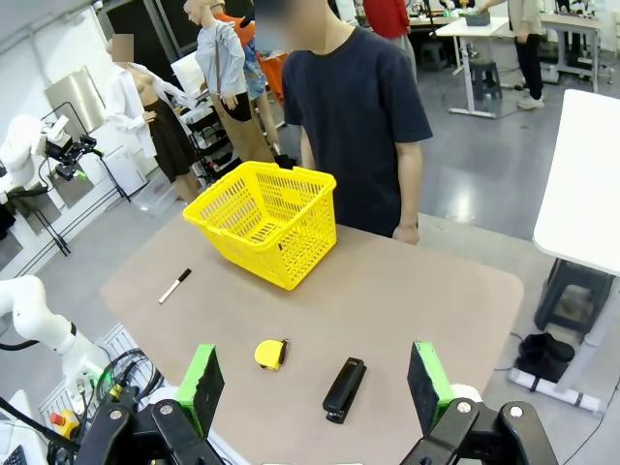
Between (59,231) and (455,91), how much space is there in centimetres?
483.4

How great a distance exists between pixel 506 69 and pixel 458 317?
3918mm

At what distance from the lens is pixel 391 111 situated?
75.9 cm

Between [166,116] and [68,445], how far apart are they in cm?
240.1

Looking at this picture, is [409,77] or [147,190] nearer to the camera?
[409,77]

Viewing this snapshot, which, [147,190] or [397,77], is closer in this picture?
[397,77]

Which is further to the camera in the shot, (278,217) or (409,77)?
(278,217)

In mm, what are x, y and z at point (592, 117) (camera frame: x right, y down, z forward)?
(953, -417, 834)

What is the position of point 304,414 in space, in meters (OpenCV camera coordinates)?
(0.000, 0.328, 0.626)

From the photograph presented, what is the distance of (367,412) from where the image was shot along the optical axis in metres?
0.579

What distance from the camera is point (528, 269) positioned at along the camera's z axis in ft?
5.023

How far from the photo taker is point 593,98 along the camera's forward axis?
902 mm

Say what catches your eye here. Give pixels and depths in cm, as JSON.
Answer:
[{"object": "marker", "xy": [175, 285], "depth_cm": 110.9}]

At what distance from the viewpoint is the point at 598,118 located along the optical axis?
81.5 centimetres

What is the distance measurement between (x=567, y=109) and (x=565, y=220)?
1.915ft

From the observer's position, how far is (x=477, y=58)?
293.2 cm

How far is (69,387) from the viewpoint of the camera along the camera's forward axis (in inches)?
39.66

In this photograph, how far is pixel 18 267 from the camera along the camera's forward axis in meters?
3.325
